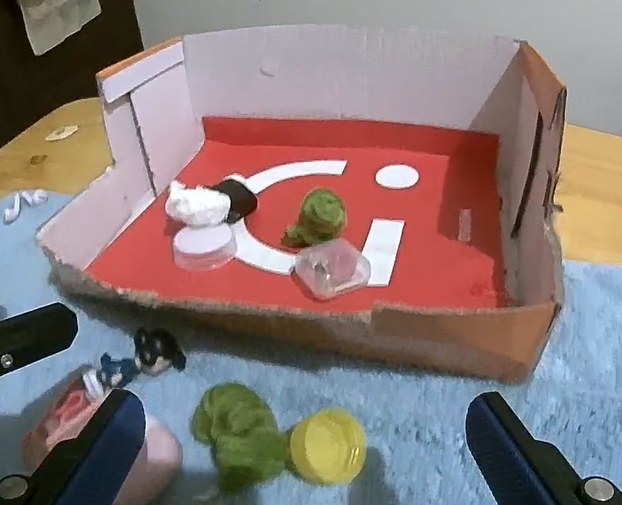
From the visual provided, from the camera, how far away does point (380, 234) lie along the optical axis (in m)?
0.27

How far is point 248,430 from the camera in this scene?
0.523ft

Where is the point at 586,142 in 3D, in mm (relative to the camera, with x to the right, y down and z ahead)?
(288, -119, 383)

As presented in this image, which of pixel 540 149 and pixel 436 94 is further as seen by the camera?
pixel 436 94

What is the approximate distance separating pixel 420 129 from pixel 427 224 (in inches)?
3.82

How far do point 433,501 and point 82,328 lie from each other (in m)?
0.21

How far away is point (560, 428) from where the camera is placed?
0.530 feet

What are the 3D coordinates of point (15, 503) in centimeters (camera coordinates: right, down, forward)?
(-5.5, 4.6, 5.7)

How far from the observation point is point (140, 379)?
0.683 feet

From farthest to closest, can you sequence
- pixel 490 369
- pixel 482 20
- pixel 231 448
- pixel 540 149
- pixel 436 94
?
pixel 482 20 → pixel 436 94 → pixel 540 149 → pixel 490 369 → pixel 231 448

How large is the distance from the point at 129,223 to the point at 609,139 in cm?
48.7

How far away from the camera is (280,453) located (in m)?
0.15

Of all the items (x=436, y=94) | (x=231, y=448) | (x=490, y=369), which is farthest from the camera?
(x=436, y=94)

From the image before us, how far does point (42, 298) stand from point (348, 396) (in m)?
0.21

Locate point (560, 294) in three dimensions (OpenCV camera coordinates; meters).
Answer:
(0.098, 0.015, 0.152)

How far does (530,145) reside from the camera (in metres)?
0.23

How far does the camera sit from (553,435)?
160mm

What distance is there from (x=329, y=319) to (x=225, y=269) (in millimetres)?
111

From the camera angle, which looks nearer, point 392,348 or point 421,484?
point 421,484

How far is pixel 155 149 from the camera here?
0.33m

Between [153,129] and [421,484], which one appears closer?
[421,484]

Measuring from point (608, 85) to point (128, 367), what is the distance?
141.7 cm

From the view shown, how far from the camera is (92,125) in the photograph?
0.52 m
